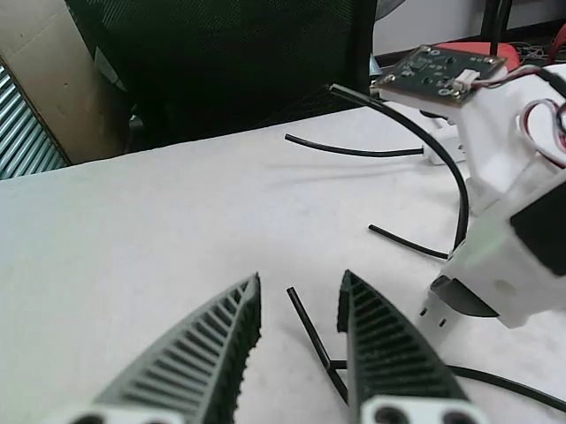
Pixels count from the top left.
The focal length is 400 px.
Is point (195, 14) nearer the camera than point (521, 259), or is it the reverse? Use a full sentence. Between point (195, 14) and point (521, 259), the one that comes first in depth is point (521, 259).
what is distance between point (221, 31) and point (223, 97)
A rough figure will do. Tell me briefly. Point (221, 31) and point (223, 97) are 121 mm apart.
ok so point (393, 380) and point (221, 31), which one is further away from the camera in this shot
Use a full sentence. When point (393, 380) and point (221, 31) are compared by camera distance, the farther is point (221, 31).
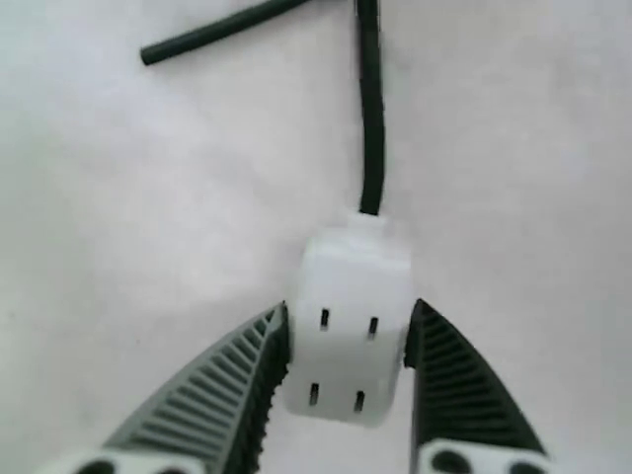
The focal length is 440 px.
Is point (52, 394) nearer the camera than the white outlet socket block seen at (354, 277), or is it the reverse? Use a full sentence. Between point (52, 394) and the white outlet socket block seen at (354, 277), the one that comes first in depth is the white outlet socket block seen at (354, 277).
what is distance between point (52, 394) and the white outlet socket block seen at (354, 277)
A rough figure will do. Use a full sentence. Point (52, 394) and the white outlet socket block seen at (354, 277) are 118 mm apart.
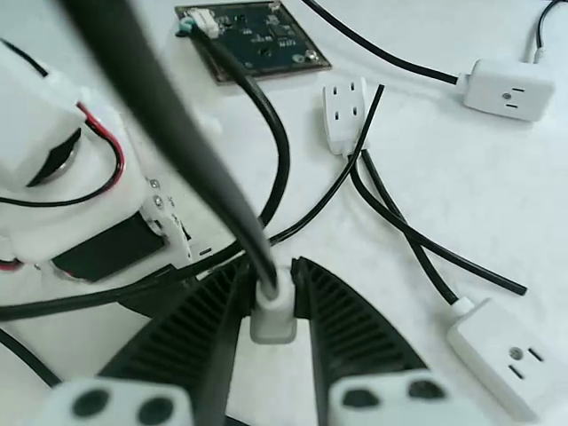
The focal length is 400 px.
Is point (477, 127) nearer the camera than the white plug seen at (271, 322), or is it the reverse? Use a full sentence. Between point (477, 127) and the white plug seen at (271, 322), the one that comes first in depth is the white plug seen at (271, 322).
what is distance between the white plug seen at (271, 322) and point (360, 72)
A rough figure will do. Use a full sentence. The white plug seen at (271, 322) and point (360, 72) are 237 mm apart.
